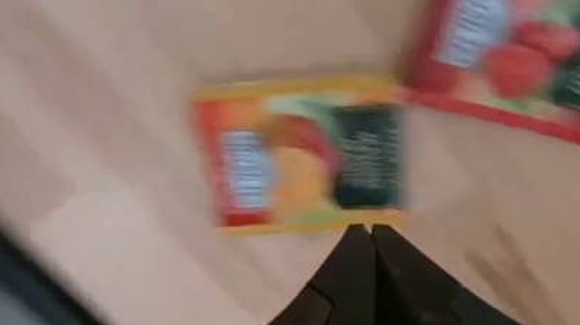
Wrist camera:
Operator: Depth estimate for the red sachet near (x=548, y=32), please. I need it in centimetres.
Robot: 14.3 centimetres.
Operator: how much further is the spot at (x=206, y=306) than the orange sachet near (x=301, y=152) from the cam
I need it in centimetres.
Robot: 4.6 centimetres.
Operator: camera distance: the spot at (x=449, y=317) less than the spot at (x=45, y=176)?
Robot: Yes.
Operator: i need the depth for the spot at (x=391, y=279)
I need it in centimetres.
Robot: 8.0 centimetres.
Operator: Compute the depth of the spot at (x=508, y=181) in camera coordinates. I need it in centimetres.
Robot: 16.8 centimetres.
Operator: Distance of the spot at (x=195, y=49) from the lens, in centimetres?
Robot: 17.3 centimetres.
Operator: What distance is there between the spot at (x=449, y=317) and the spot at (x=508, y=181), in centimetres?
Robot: 12.0 centimetres.
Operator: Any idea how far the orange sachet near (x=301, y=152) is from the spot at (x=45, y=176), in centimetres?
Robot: 11.4 centimetres.
